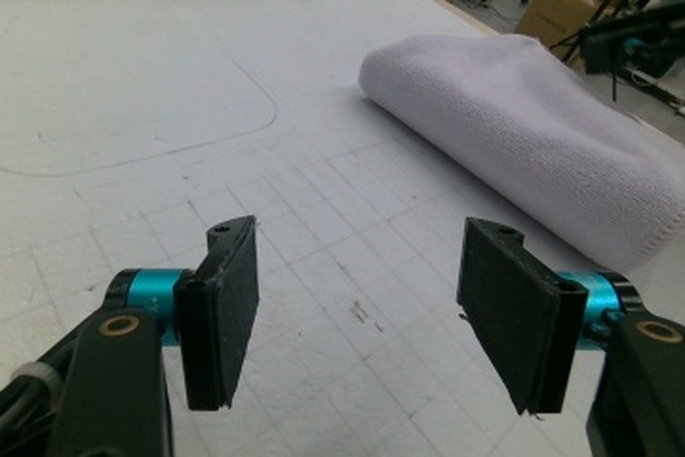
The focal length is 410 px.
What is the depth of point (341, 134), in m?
0.243
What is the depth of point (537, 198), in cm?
21.4
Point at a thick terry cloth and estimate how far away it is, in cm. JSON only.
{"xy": [596, 176], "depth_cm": 19.6}
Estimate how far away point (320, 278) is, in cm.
16.7
